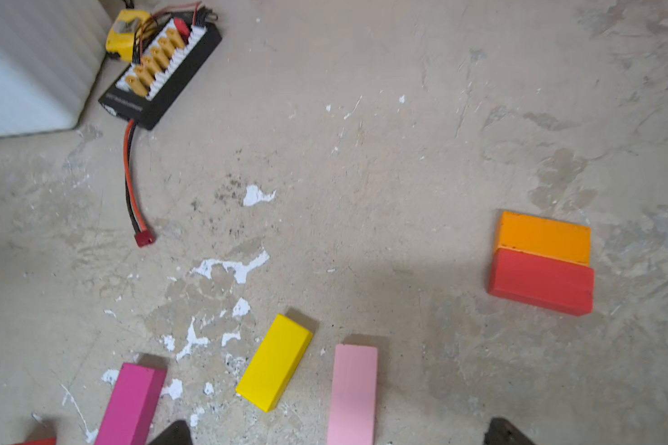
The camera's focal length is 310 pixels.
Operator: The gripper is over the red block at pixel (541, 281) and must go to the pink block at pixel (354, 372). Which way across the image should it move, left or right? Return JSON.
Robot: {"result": "left"}
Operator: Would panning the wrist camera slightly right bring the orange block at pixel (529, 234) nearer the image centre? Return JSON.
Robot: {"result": "yes"}
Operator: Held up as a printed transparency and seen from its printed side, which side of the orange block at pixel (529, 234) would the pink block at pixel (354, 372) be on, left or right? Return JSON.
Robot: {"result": "left"}
